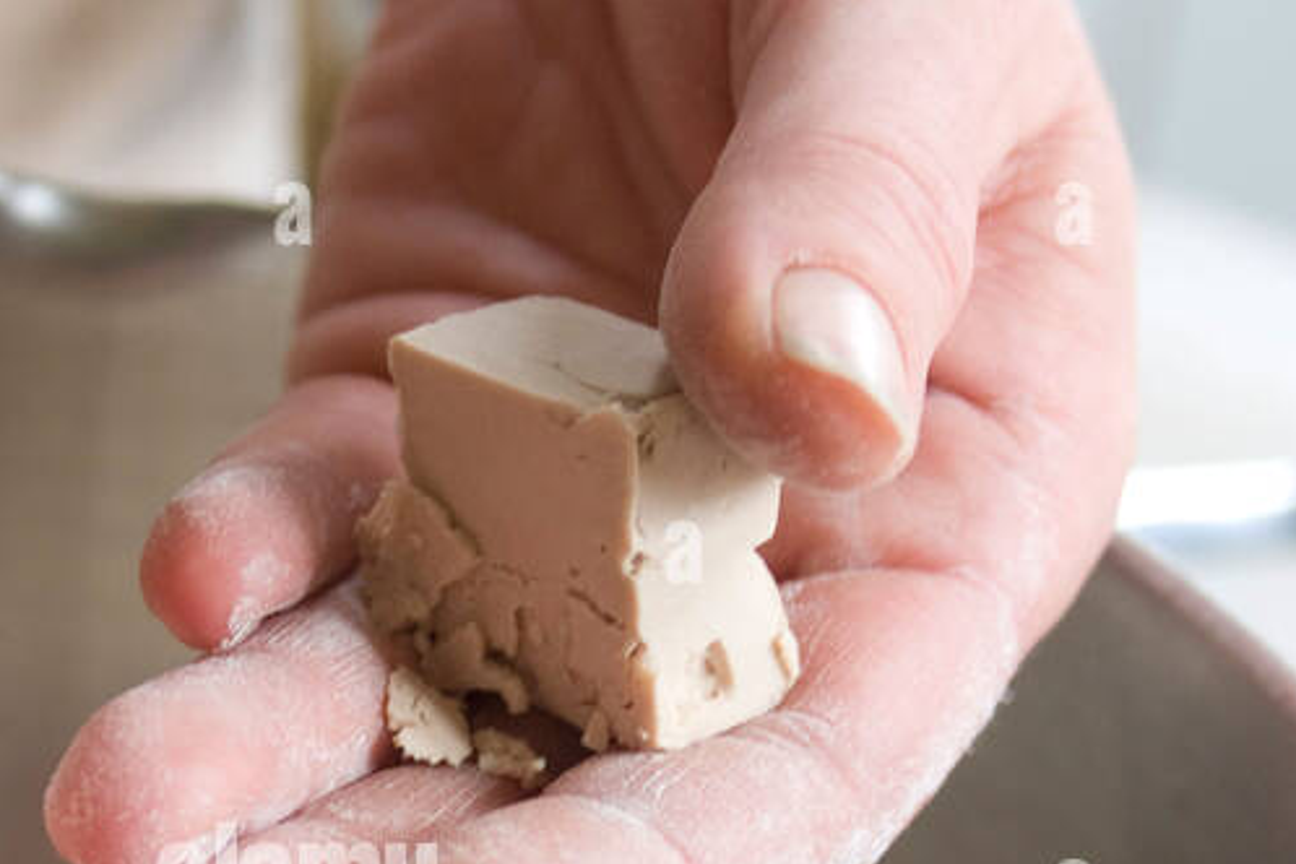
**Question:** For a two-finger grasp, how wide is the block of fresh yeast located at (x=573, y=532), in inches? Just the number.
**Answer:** 1.1

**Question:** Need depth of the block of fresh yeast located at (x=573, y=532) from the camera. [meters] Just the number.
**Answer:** 0.304

